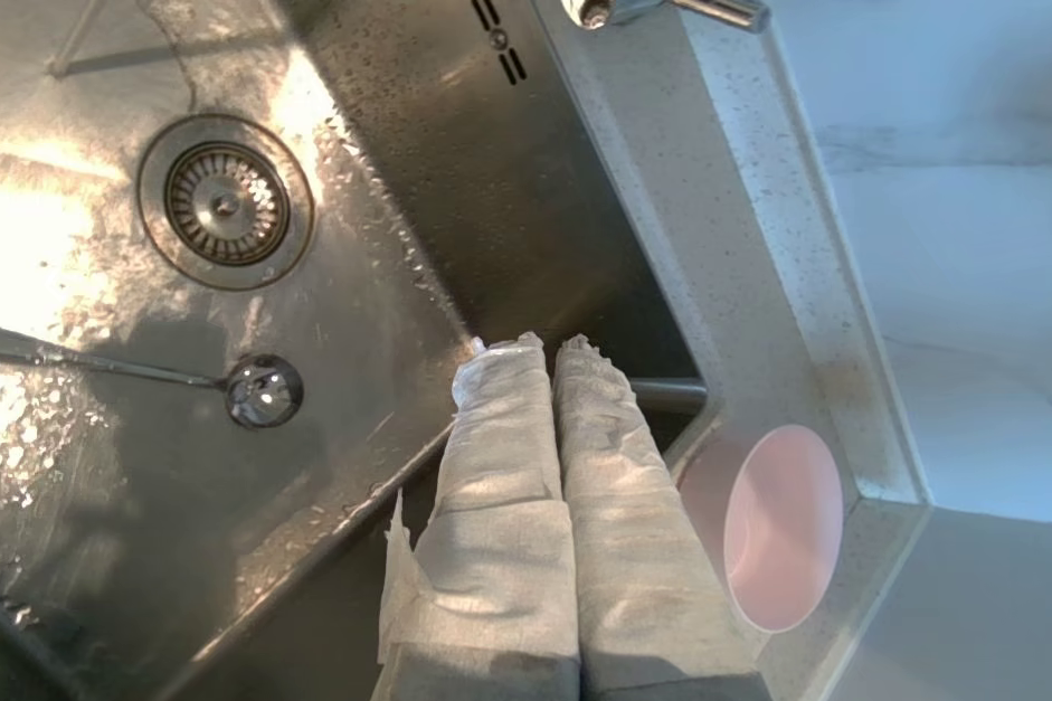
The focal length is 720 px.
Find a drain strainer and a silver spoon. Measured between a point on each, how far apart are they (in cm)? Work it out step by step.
Drain strainer: pixel (227, 202), depth ≈ 49.5 cm
Silver spoon: pixel (262, 389), depth ≈ 50.8 cm
Offset in the image plane ≈ 13.0 cm
Depth offset = 50.8 - 49.5 = 1.3 cm
Total distance = √(offset in the image plane² + depth offset²) = √(13.0² + 1.3²) = 13.1 cm
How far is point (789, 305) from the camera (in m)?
0.513
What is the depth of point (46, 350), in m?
0.432
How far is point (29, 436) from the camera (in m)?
0.425
